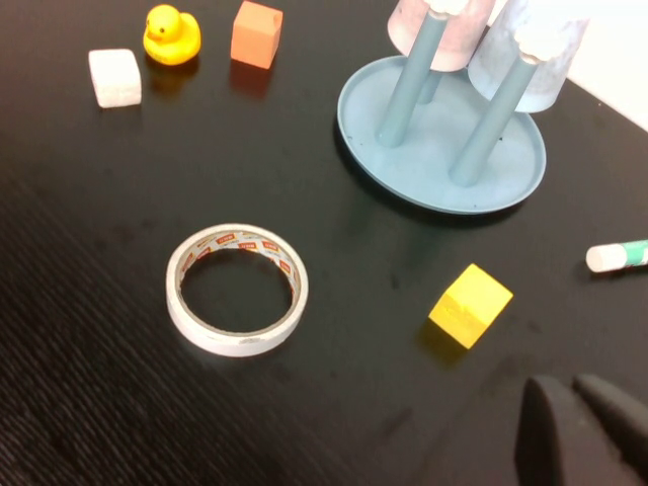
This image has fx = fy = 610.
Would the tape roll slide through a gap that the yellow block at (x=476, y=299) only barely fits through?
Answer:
no
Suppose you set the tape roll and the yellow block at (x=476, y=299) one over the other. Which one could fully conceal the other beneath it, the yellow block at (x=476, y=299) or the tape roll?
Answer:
the tape roll
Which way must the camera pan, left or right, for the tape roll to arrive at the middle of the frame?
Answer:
left
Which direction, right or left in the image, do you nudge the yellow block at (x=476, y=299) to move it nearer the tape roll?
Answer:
left
